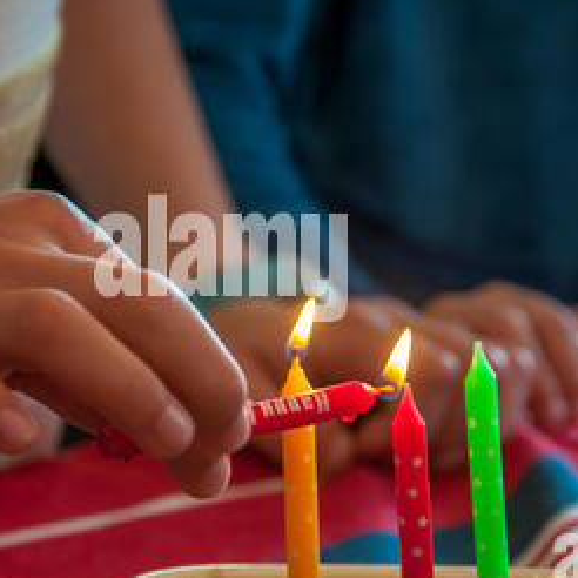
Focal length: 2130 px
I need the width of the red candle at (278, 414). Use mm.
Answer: Around 7 mm.
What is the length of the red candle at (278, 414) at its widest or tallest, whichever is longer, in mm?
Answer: Around 72 mm.
